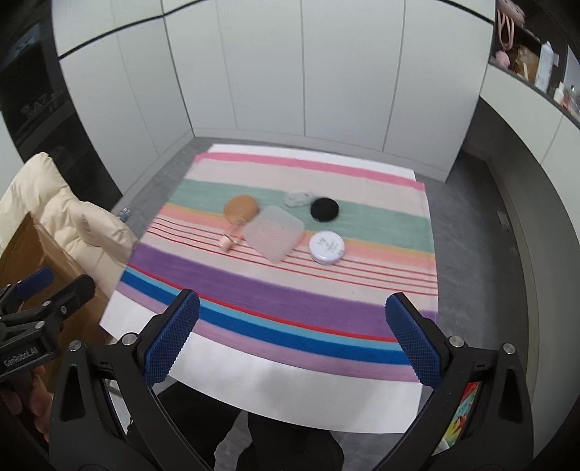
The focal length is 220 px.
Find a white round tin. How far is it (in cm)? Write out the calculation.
Position in the image: (326, 248)
Opposite edges: (308, 247), (344, 247)
Span in the image = 344 - 308 = 36 px
Physical span ≈ 5.8 cm
Depth = focal length · physical span / span in the image = 220 · 5.8 / 36 = 35.4 cm
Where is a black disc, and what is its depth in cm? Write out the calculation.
Position in the image: (324, 209)
Opposite edges: (310, 209), (339, 209)
Span in the image = 339 - 310 = 29 px
Physical span ≈ 5.3 cm
Depth = focal length · physical span / span in the image = 220 · 5.3 / 29 = 40.2 cm
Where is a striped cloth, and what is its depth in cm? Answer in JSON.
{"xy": [253, 290], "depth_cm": 32.7}
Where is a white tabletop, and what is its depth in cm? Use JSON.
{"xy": [290, 391], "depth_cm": 23.5}
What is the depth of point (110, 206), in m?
1.008
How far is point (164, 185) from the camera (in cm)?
121.4
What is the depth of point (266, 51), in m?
0.899
